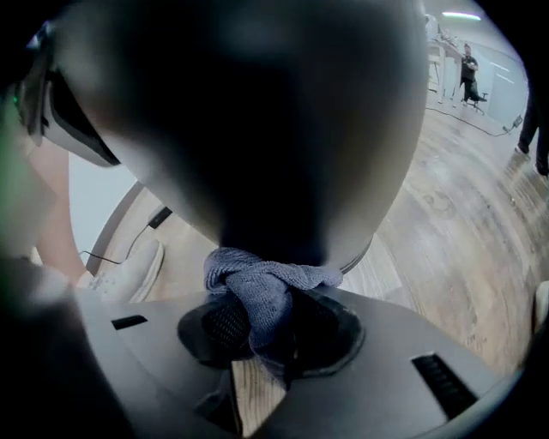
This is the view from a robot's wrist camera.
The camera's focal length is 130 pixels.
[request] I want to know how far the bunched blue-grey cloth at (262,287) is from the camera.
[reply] approx. 75 mm
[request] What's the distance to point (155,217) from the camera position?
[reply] approx. 310 mm
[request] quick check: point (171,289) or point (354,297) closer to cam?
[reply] point (354,297)
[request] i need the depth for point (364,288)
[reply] approx. 112 mm
